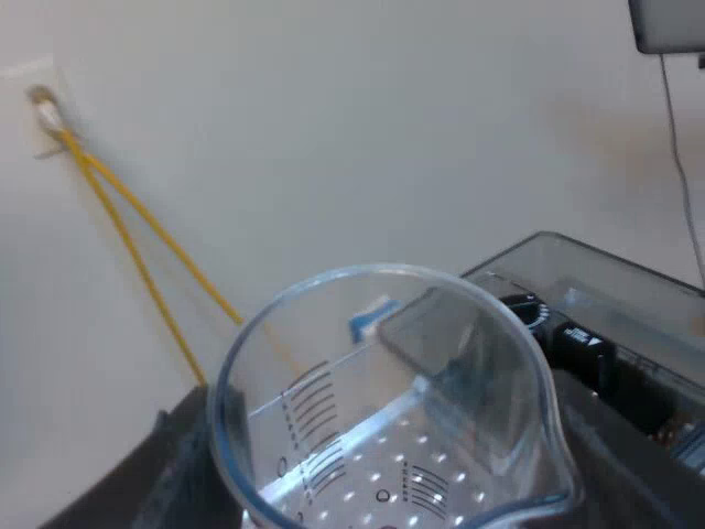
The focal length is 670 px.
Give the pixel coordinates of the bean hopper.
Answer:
(616, 304)

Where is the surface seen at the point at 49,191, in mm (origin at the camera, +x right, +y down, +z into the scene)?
(-439, -127, 947)

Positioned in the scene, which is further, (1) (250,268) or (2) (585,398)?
(1) (250,268)

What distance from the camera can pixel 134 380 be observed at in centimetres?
110.2

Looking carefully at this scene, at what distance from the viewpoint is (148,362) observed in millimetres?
1103

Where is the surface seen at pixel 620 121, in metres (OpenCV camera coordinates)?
(0.492, -0.303, 1.278)

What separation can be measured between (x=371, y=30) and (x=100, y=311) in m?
0.617

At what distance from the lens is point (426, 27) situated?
1030mm

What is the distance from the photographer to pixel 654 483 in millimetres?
80

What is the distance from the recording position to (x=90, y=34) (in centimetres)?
91.9

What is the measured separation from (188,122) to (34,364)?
0.432m

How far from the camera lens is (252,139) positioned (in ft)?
3.581

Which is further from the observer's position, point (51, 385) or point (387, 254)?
point (387, 254)

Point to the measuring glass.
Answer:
(332, 441)

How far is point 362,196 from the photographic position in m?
1.190

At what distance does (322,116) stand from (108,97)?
343mm

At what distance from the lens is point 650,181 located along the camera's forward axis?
1367mm

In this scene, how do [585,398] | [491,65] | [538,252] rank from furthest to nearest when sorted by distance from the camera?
[491,65], [538,252], [585,398]

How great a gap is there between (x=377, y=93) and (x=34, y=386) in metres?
0.708
